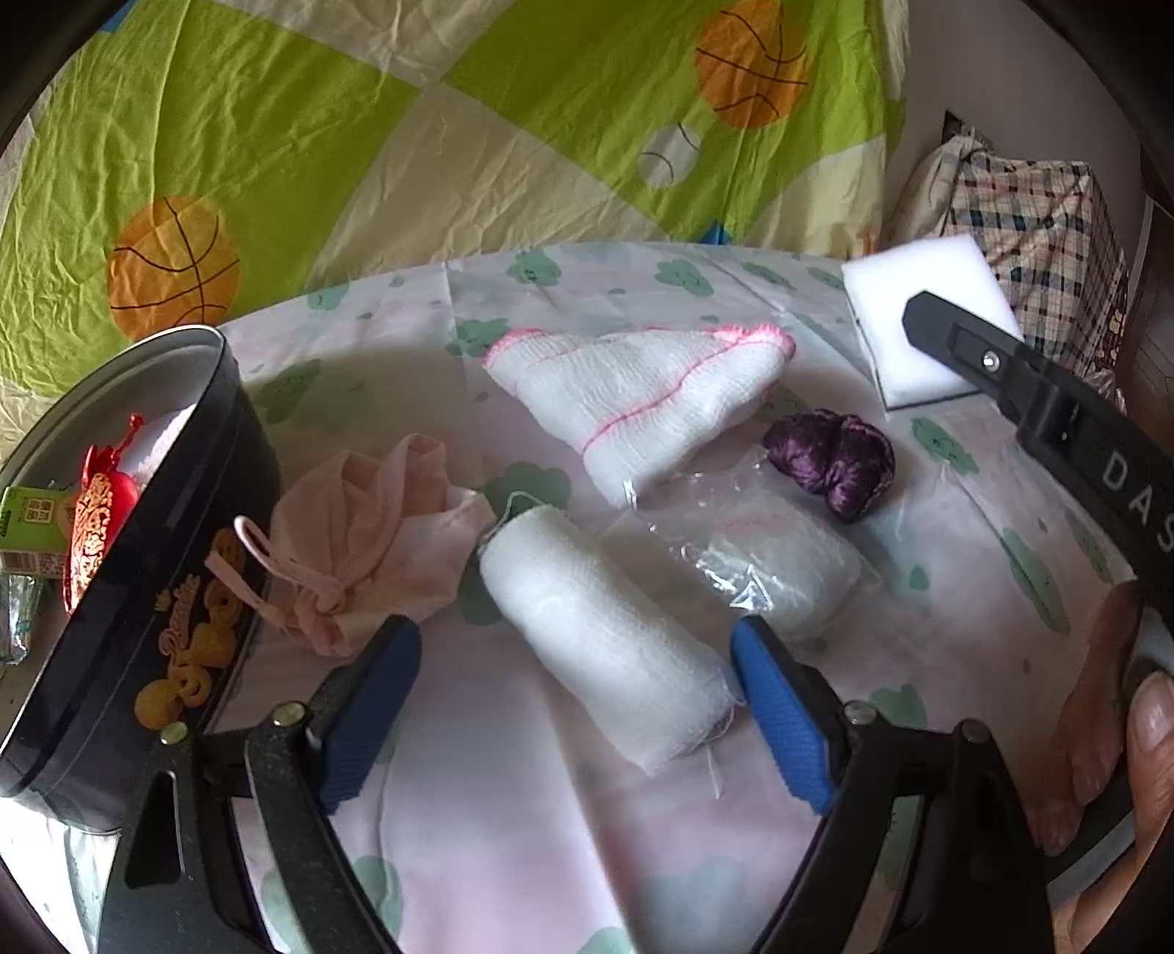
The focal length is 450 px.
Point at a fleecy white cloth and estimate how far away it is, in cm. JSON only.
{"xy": [654, 687], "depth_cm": 9.8}
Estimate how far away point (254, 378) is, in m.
0.240
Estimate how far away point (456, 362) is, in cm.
23.5
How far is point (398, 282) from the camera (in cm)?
31.9
